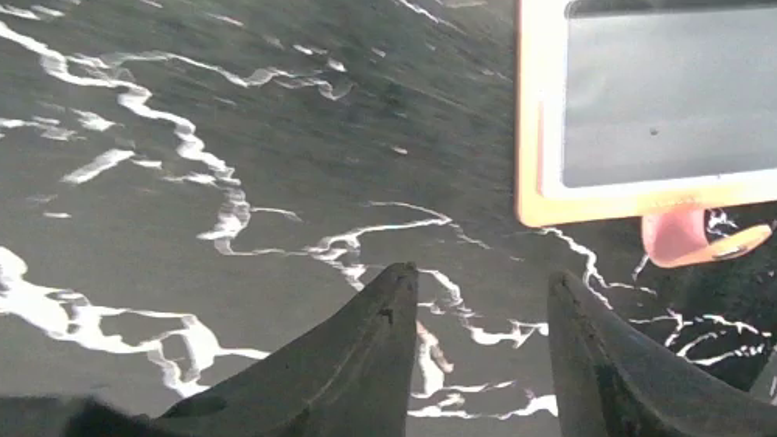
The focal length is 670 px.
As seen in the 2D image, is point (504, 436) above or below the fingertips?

below

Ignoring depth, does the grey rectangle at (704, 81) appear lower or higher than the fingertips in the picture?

higher

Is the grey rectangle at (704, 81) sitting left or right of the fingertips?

right

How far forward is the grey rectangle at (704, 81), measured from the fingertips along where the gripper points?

about 0.050 m

